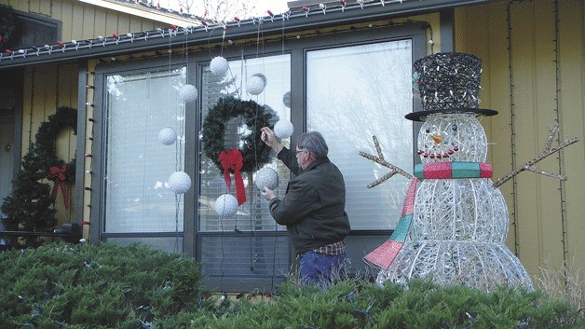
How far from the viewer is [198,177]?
659cm

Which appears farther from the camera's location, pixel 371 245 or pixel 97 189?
pixel 97 189

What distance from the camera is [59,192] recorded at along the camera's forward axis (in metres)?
8.38

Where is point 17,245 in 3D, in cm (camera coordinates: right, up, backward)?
(-265, -78, -690)

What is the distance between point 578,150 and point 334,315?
430 cm

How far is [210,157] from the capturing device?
6.43 meters

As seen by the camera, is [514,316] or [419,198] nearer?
[514,316]

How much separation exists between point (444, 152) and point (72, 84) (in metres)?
5.68

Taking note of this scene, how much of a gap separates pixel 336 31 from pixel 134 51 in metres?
2.01

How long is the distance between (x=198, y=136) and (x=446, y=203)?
9.96ft

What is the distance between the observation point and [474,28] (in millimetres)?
6418

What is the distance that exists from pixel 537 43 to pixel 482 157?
2.18 m

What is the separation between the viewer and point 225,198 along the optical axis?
5902 millimetres

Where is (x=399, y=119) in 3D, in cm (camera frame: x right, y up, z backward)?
(86, 36, -580)

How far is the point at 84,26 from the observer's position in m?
8.80

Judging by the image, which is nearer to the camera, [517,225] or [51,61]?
[517,225]

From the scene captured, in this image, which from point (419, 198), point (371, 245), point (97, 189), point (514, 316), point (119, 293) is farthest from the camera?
point (97, 189)

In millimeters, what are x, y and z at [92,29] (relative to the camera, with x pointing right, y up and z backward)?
(-2456, 1660, -8828)

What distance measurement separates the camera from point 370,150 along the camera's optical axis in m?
5.94

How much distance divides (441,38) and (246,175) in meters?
2.06

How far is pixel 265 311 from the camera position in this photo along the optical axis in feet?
8.04

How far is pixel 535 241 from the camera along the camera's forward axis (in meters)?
5.96

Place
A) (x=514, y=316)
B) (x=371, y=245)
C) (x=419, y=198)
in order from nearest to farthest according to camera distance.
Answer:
(x=514, y=316) < (x=419, y=198) < (x=371, y=245)
